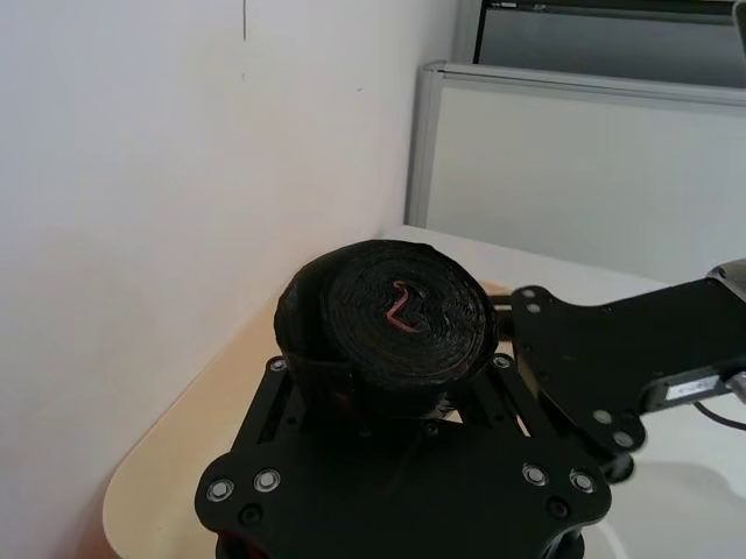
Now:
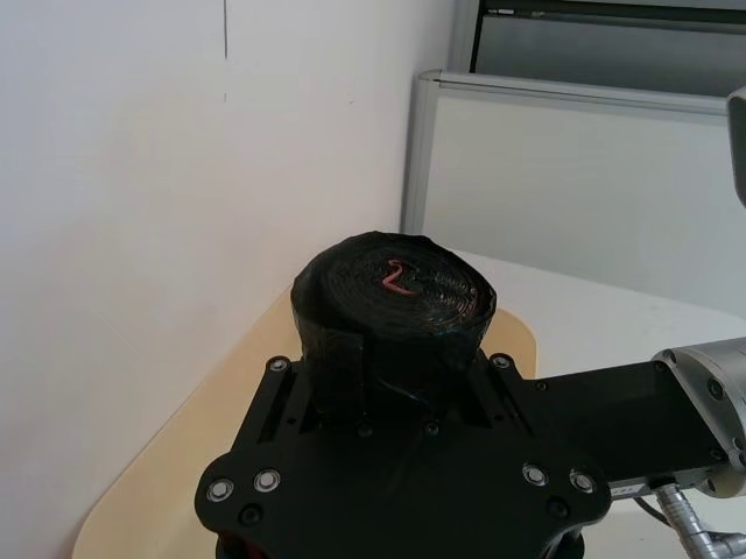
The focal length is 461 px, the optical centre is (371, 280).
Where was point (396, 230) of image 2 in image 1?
[401, 222]
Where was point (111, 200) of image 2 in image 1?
[137, 173]
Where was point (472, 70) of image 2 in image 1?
[476, 61]
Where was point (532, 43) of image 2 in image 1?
[535, 35]
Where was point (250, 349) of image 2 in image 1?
[261, 328]
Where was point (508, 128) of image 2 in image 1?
[512, 118]
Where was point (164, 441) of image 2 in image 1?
[181, 412]
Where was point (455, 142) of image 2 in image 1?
[459, 132]
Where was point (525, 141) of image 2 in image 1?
[528, 131]
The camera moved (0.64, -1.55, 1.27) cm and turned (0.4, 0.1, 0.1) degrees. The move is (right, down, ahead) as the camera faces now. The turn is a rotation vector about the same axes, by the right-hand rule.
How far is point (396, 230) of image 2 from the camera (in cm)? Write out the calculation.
Same point in image 1: (401, 222)
Lens distortion: small
With the camera's turn undone = (401, 222) rotated by (-0.4, -0.1, -0.1) degrees = (400, 225)
Parallax in y = 225 − 230 = -5 px, too small to triangulate
Depth ≈ 81.7 cm
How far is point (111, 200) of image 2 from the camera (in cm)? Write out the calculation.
Same point in image 1: (137, 173)
Lens distortion: small
With the camera's turn undone = (137, 173) rotated by (-0.4, -0.1, -0.1) degrees = (136, 177)
Parallax in x = 136 − 111 = 25 px
Pixels from centre = 136 − 371 = -235 px
Depth = (focal length × move right − pixels from centre × move ahead) ÷ parallax = (461 × 0.64 − (-235) × 1.27) ÷ 25 = (295.04 − (-298.45)) ÷ 25 = 593.49 ÷ 25 = 23.7 cm
